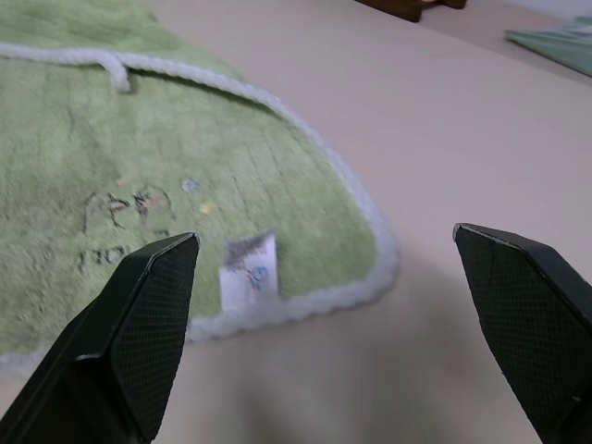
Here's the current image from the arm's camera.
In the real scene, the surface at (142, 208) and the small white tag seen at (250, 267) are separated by 63mm, point to point.
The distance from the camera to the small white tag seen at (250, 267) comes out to 152mm.
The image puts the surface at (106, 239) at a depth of 160mm.
